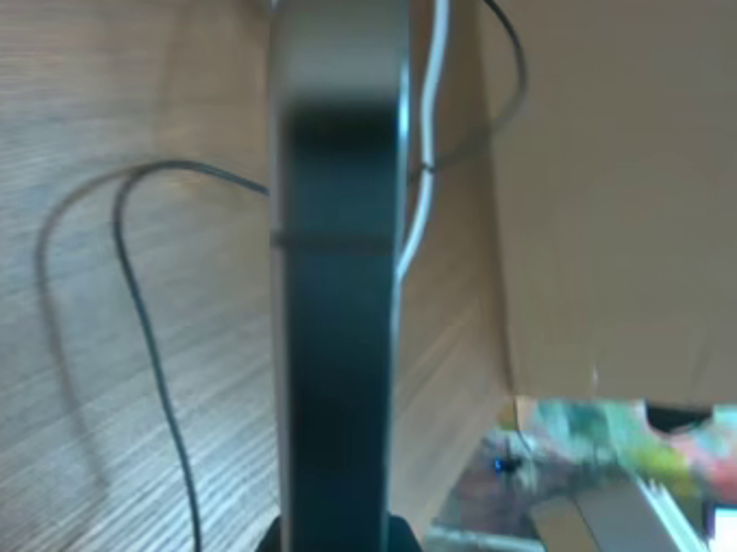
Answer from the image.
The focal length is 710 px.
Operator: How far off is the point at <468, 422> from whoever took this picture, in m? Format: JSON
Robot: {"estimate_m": 0.812}
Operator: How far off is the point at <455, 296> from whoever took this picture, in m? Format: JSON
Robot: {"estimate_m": 0.773}
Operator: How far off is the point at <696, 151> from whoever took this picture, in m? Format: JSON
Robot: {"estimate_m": 0.768}
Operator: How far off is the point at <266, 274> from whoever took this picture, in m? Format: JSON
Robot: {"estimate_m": 0.472}
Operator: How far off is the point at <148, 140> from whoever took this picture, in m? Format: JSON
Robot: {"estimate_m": 0.380}
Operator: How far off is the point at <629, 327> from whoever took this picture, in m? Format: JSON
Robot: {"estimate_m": 0.867}
